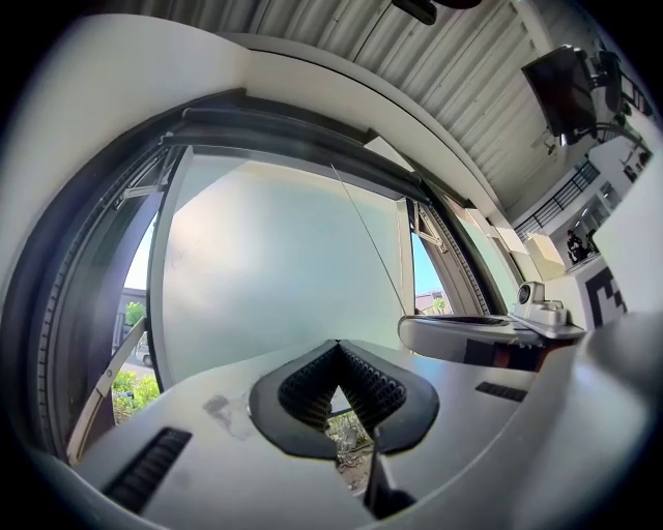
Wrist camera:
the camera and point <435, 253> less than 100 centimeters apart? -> Yes
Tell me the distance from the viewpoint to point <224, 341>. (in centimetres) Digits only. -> 31.6
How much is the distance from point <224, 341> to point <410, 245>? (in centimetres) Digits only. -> 67.7
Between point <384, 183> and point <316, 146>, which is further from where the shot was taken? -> point <384, 183>
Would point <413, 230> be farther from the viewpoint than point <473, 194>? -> No
